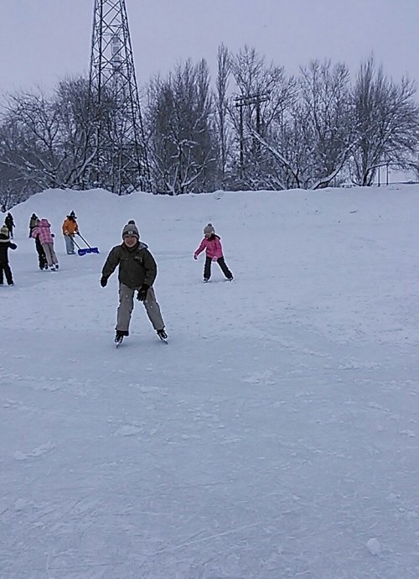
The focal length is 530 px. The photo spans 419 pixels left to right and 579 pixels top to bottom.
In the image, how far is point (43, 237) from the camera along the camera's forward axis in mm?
13500

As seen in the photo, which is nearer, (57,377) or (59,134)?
(57,377)

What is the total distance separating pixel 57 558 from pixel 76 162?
3311cm

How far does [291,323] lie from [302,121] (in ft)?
95.0

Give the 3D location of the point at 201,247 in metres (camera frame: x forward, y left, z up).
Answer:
(11.08, 0.17, 0.88)

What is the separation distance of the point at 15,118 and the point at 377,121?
71.0ft

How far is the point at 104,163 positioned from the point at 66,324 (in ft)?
87.4

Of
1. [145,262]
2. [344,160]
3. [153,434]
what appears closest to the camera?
[153,434]

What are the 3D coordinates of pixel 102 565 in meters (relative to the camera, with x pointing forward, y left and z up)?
(2.51, 0.50, -1.30)

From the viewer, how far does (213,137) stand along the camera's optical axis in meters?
35.2

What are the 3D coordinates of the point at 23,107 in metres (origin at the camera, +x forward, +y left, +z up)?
(32.62, 11.40, 11.09)

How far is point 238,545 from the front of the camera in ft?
8.71

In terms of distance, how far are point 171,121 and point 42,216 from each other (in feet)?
34.0

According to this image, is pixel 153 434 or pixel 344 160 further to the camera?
pixel 344 160

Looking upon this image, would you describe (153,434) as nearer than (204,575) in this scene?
No

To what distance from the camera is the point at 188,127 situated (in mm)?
33219

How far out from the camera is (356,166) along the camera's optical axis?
32281mm

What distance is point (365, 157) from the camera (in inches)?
1233

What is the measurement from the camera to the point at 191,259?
15.4m

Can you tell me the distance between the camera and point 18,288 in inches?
448

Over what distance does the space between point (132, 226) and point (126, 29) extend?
2607 centimetres

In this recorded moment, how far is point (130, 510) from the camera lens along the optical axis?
9.76 ft

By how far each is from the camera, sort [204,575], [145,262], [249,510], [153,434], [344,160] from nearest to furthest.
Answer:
1. [204,575]
2. [249,510]
3. [153,434]
4. [145,262]
5. [344,160]
